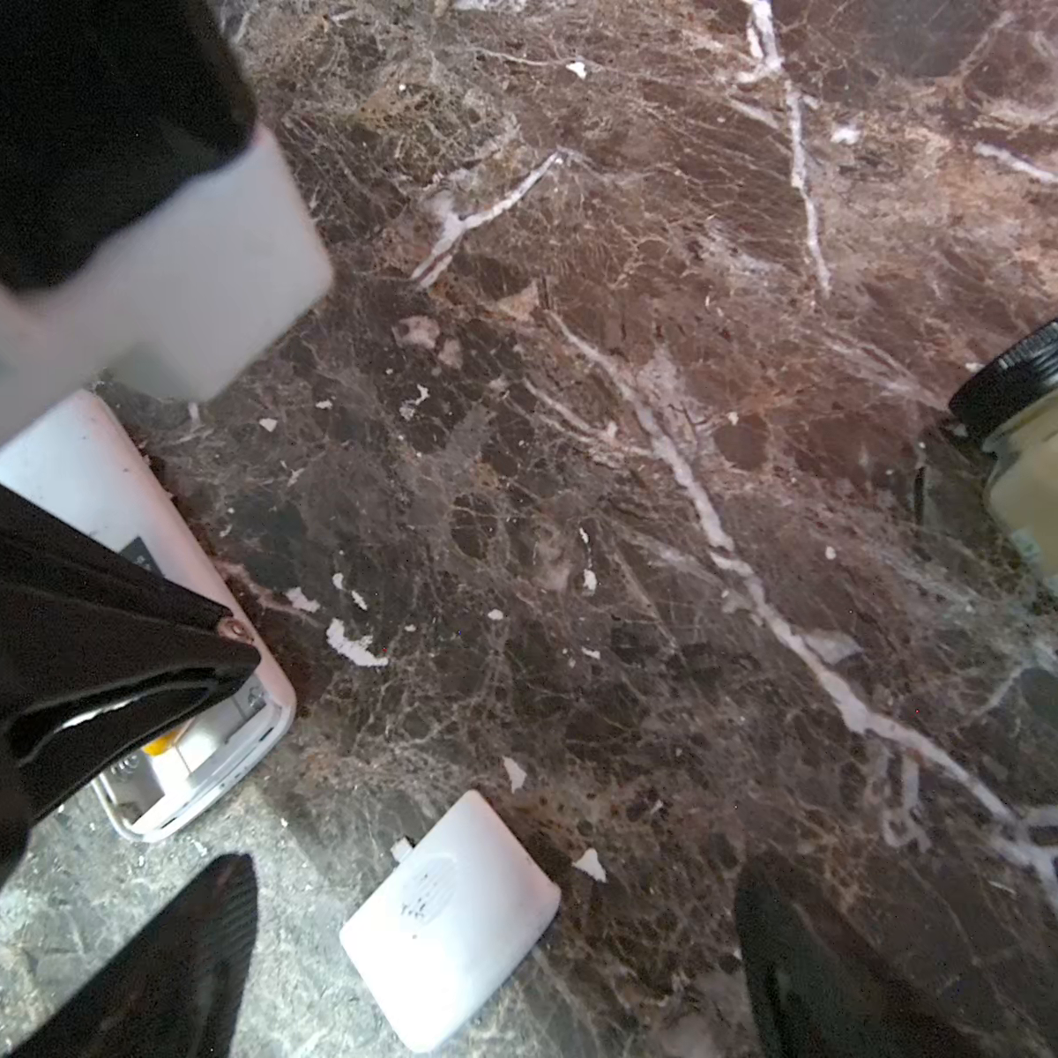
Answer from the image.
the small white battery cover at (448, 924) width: 2.0 in
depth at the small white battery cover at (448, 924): 5.8 in
